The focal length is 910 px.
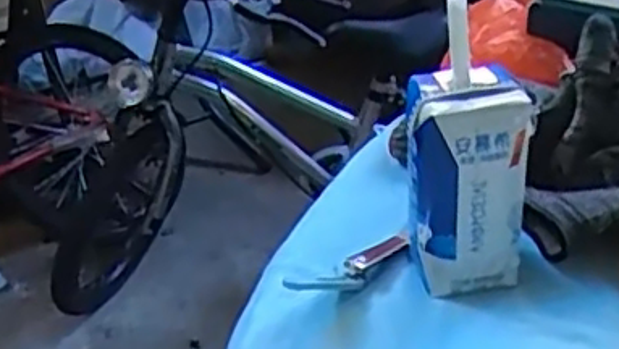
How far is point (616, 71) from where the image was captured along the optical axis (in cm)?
48.6

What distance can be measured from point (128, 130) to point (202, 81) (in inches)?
6.52

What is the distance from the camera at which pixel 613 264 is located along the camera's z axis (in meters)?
0.466

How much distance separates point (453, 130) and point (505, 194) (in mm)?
45

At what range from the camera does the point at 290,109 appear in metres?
1.659

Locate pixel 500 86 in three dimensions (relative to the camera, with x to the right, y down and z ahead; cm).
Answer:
(8.6, -4.0, 41.3)

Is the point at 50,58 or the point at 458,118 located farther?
the point at 50,58

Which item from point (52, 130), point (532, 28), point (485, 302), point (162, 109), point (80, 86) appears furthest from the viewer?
point (80, 86)

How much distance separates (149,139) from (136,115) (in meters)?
0.073

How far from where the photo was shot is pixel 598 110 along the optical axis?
0.484 meters

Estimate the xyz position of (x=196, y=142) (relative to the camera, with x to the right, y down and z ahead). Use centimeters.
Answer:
(-29.6, -8.3, 235.8)

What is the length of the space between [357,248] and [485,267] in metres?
0.069

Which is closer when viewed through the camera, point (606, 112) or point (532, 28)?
point (606, 112)

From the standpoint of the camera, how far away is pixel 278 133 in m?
1.702

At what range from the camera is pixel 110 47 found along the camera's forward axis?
2.118 metres

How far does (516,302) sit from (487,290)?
1.5cm

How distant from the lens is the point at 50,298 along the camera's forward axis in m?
1.886

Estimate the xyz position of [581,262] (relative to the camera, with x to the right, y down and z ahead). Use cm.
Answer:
(13.6, 4.4, 46.7)

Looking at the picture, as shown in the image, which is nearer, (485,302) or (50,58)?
(485,302)

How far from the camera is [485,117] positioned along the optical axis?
0.402 metres

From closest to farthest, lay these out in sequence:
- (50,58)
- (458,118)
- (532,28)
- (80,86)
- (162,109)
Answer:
(458,118) < (532,28) < (162,109) < (50,58) < (80,86)

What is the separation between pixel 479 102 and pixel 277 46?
2585 mm

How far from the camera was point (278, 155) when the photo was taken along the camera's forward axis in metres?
1.736
